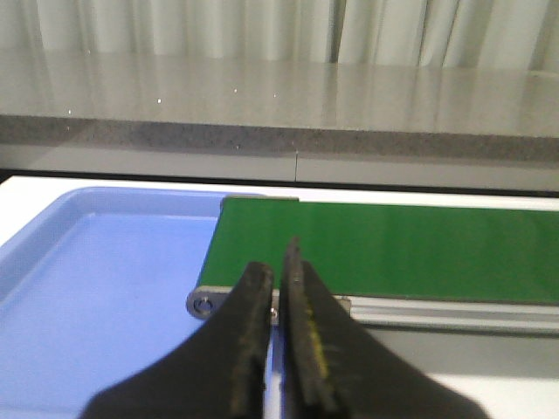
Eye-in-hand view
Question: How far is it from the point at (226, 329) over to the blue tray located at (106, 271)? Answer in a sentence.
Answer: From the point at (226, 329) to the blue tray located at (106, 271) it is 0.383m.

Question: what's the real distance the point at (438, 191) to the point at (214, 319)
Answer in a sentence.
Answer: The straight-line distance between the point at (438, 191) and the point at (214, 319) is 0.599m.

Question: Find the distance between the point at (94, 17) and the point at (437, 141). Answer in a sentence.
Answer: The distance from the point at (94, 17) to the point at (437, 141) is 0.937m.

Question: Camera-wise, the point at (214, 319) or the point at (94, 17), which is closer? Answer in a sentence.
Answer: Between the point at (214, 319) and the point at (94, 17), the one that comes first in depth is the point at (214, 319).

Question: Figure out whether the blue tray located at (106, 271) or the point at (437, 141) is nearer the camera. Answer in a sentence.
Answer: Out of the point at (437, 141) and the blue tray located at (106, 271), closest to the camera is the blue tray located at (106, 271).

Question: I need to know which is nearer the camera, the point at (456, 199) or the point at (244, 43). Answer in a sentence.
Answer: Between the point at (244, 43) and the point at (456, 199), the nearer to the camera turns out to be the point at (456, 199).

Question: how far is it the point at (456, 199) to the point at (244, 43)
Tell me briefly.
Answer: Straight-line distance, the point at (456, 199) to the point at (244, 43): 0.799m.

